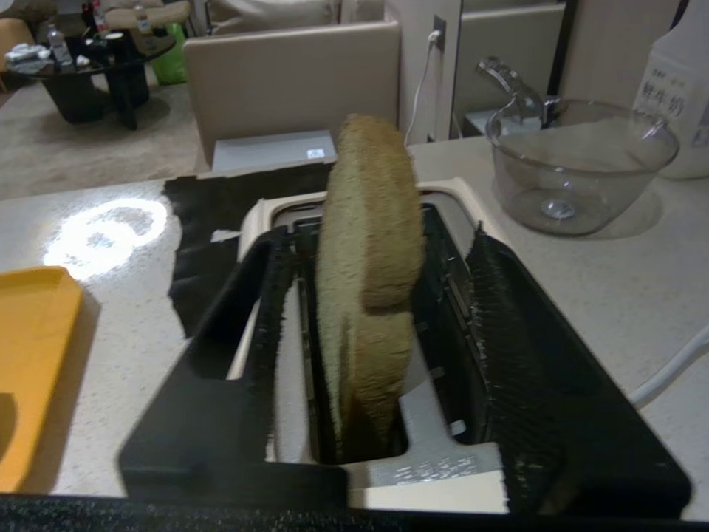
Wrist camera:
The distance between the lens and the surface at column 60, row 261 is 46.6 centimeters.
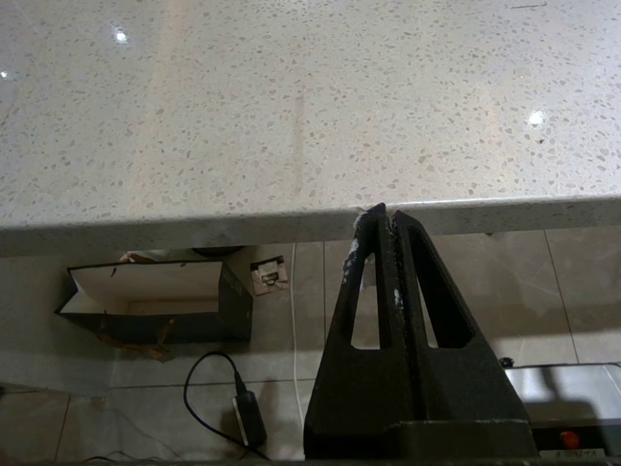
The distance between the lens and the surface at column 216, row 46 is 29.5 centimeters.
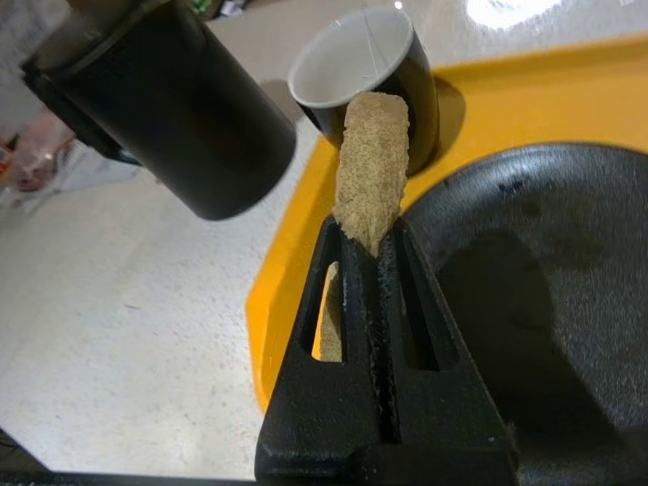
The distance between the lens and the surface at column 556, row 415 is 21.3 centimeters.
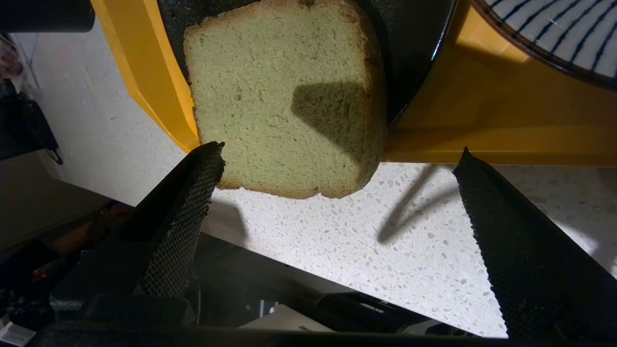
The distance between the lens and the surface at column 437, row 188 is 15.4 centimeters.
